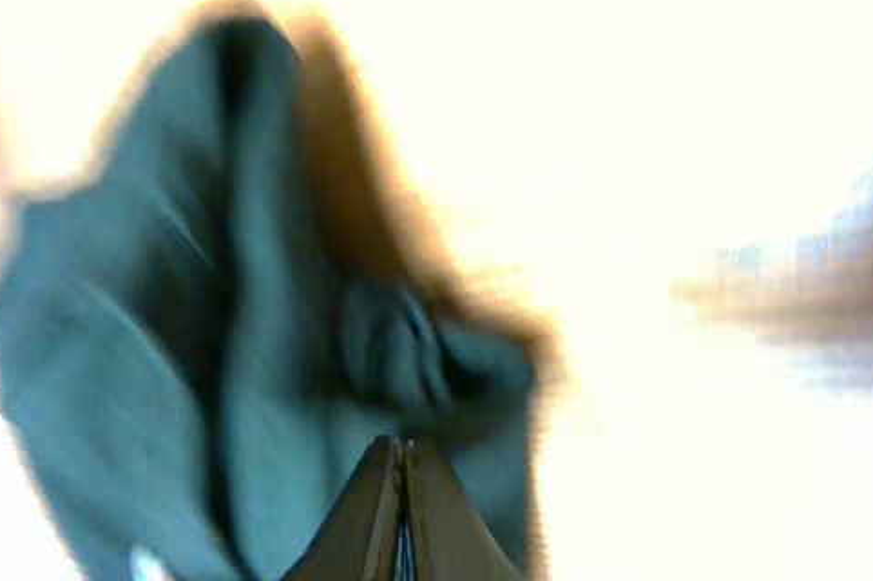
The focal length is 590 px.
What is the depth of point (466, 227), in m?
0.130
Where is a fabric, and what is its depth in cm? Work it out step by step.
Position in the image: (212, 362)
Edges: (60, 529), (387, 280)
Apparent size = sqrt((387 - 60)**2 + (529 - 280)**2) = 411 px
Actual size ~ 10.6 cm
Distance from the camera = focal length * actual size / apparent size = 590 * 10.6 / 411 = 15.2 cm
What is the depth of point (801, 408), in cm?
9.8
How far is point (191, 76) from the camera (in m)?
0.137
